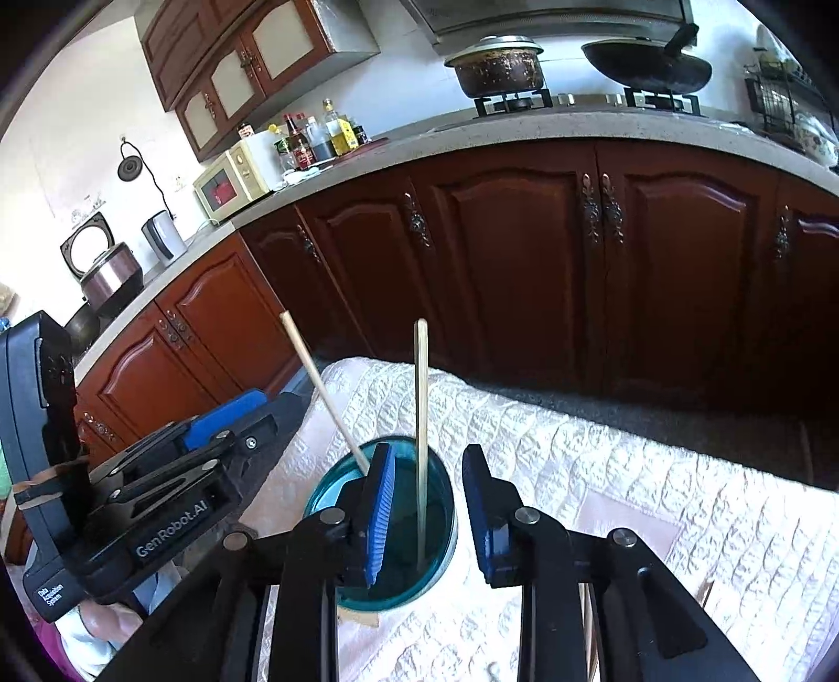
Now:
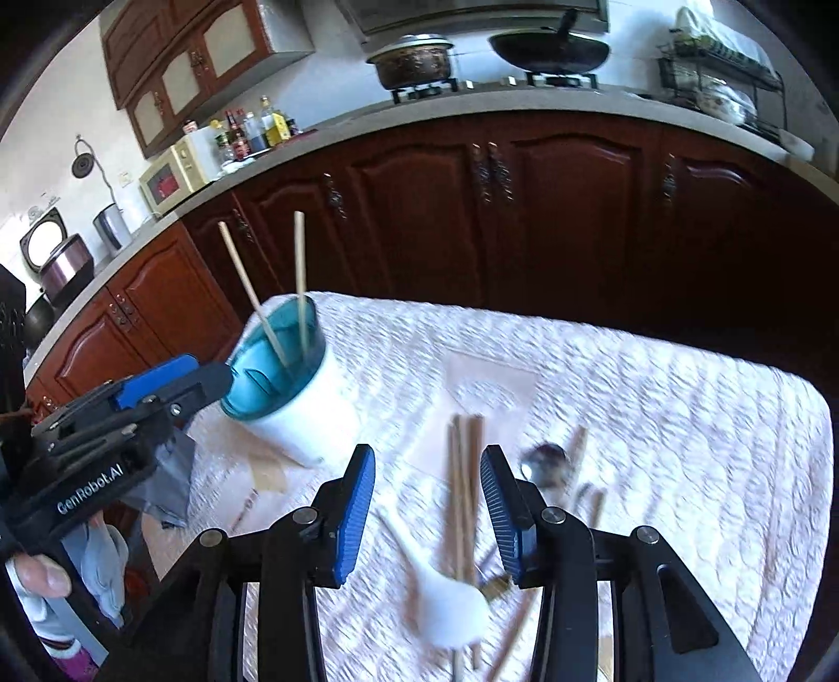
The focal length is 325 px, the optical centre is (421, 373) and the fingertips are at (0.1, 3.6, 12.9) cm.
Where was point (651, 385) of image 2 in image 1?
[777, 540]
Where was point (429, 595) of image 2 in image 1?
out of view
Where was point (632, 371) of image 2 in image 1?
[767, 526]
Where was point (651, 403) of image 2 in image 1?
[772, 557]
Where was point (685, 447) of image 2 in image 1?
[784, 596]
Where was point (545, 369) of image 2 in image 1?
[691, 523]
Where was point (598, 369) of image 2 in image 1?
[739, 524]
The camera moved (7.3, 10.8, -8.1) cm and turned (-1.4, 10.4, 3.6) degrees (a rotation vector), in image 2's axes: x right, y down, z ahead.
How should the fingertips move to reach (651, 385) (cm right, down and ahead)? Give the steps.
Same point in image 1: (777, 540)
Lens distortion: too large to triangulate
Depth ≈ 24.6 cm
Right of the camera ≈ 21.3 cm
Down from the camera ≈ 1.2 cm
From the fingertips = (right, down, depth) - fingertips = (21.3, 1.2, 24.6) - (0.1, 3.6, 12.9) = (21.2, -2.4, 11.7) cm
Between the fingers? no
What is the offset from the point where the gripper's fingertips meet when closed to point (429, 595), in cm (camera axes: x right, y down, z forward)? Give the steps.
Same point in image 1: out of view, so can't triangulate
Depth ≈ 20.3 cm
Right of the camera ≈ 0.6 cm
Down from the camera ≈ 16.7 cm
From the fingertips = (right, down, depth) - fingertips = (0.6, 16.7, 20.3) - (0.1, 3.6, 12.9) = (0.5, 13.1, 7.4) cm
Between the fingers? no
